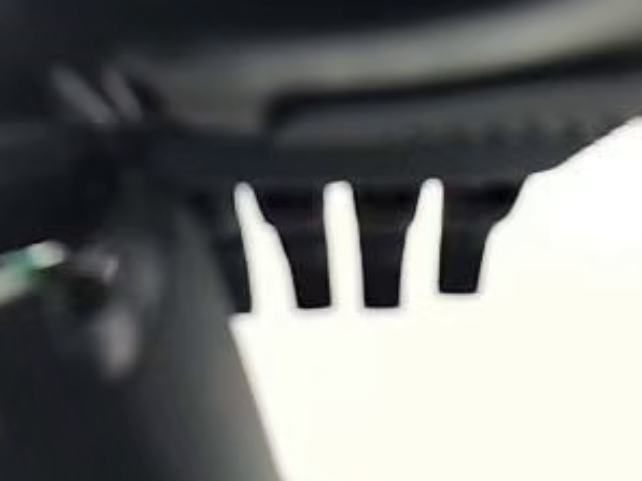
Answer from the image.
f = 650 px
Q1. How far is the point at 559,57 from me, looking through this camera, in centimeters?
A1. about 6.4 centimeters

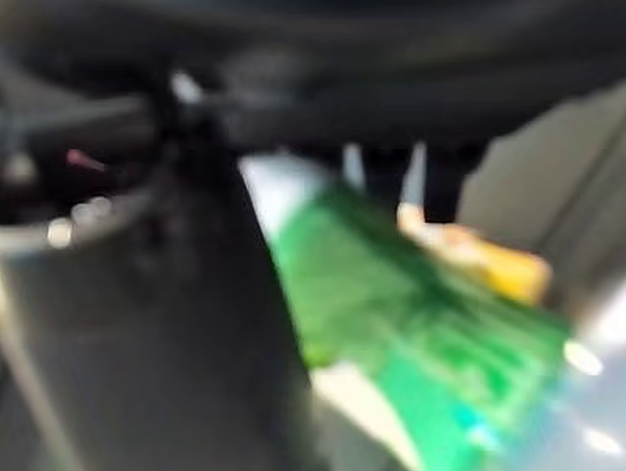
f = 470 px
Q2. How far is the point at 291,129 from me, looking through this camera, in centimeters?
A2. about 6.2 centimeters

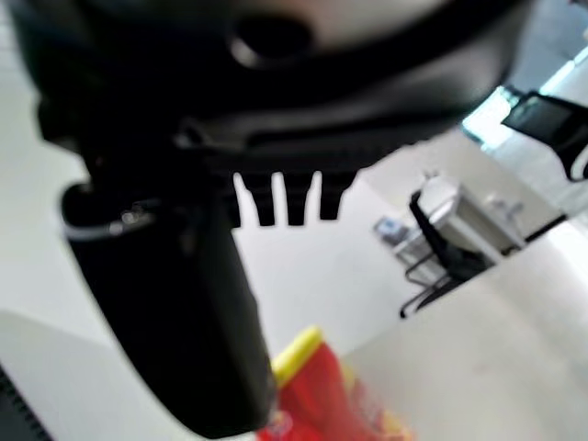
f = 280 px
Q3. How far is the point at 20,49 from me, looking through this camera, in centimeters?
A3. about 4.1 centimeters

